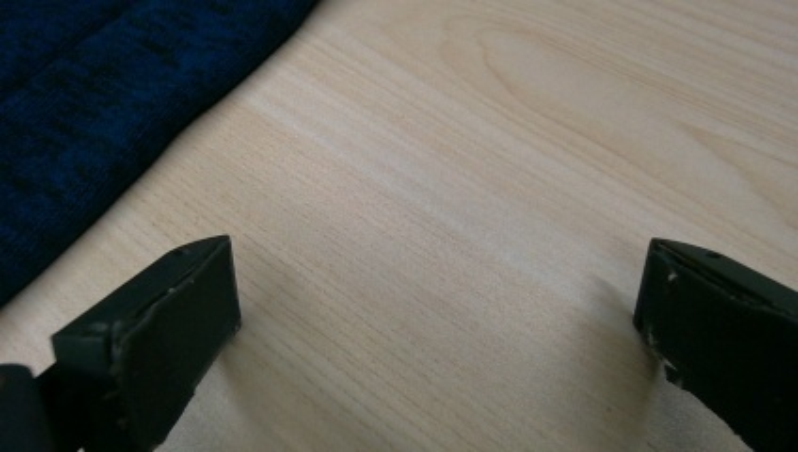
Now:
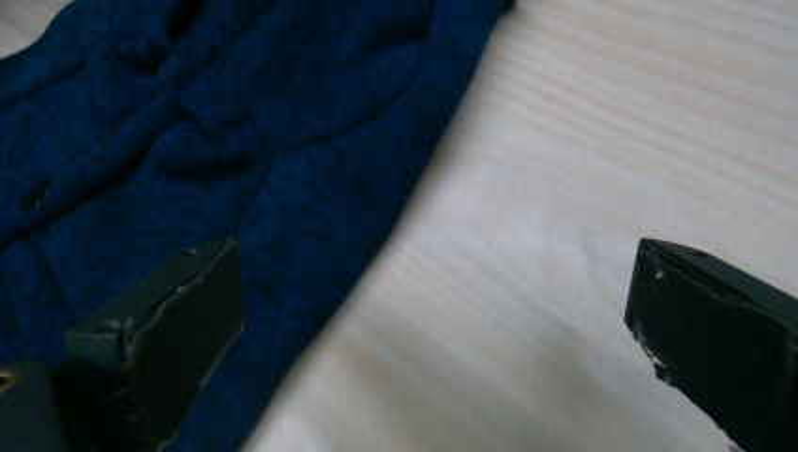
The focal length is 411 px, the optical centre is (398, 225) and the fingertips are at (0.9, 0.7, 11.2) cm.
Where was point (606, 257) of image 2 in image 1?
[498, 48]
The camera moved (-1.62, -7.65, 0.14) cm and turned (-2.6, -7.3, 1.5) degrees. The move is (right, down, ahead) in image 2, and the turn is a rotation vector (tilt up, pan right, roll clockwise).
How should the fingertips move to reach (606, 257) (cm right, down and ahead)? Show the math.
Same point in image 1: (498, 48)
Lens distortion: small
Corrected for the turn = (498, 48) rotated by (2.6, 7.3, -1.5) degrees = (553, 14)
Parallax in y = 14 − 257 = -243 px
Pixels from centre = 14 − 225 = -211 px
Depth = (focal length × move down − pixels from centre × move ahead) ÷ parallax = (411 × (-7.65) − (-211) × 0.14) ÷ (-243) = (-3144.15 − (-29.54)) ÷ (-243) = -3114.61 ÷ (-243) = 12.8 cm
Right of the camera = (x − centre x) × depth ÷ focal length = (606 − 398) × 12.8 ÷ 411 = 6.5 cm
Down from the camera = (y − centre y) × depth ÷ focal length = (257 − 225) × 12.8 ÷ 411 = 1.0 cm
Offset = (right, down, depth) − fingertips = (6.5, 1.0, 12.8) − (0.9, 0.7, 11.2) = (5.6, 0.3, 1.6) cm
Between the fingers? no
